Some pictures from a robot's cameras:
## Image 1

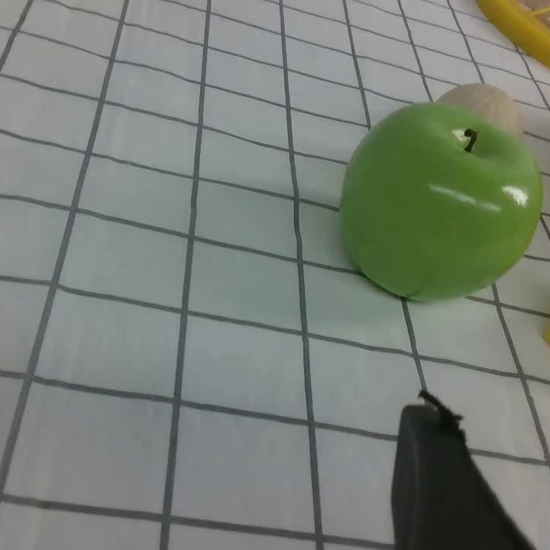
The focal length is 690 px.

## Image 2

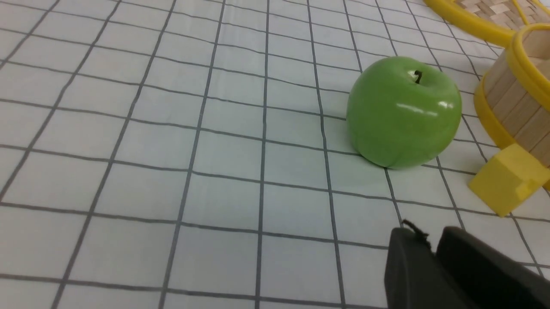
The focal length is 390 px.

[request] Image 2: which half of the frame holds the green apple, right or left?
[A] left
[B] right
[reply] [B] right
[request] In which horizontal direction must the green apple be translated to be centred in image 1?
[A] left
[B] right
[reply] [A] left
